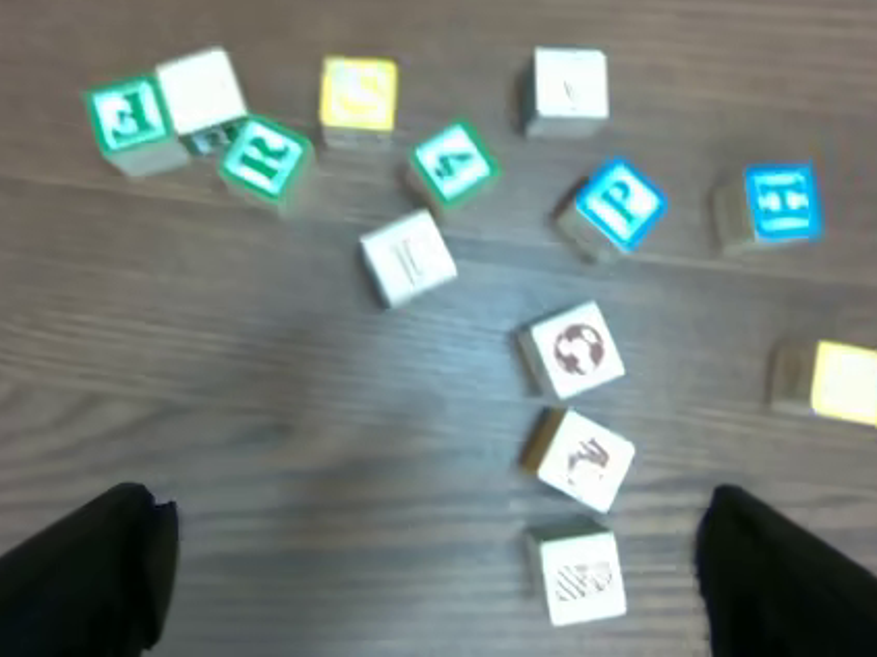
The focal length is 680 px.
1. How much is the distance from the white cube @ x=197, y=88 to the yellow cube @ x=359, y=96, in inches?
2.6 inches
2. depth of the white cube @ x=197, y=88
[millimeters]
275 millimeters
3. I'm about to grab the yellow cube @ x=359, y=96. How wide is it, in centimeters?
3.1 centimeters
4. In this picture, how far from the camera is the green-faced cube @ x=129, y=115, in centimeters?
27.3 centimeters
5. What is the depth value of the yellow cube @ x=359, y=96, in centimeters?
27.9 centimeters
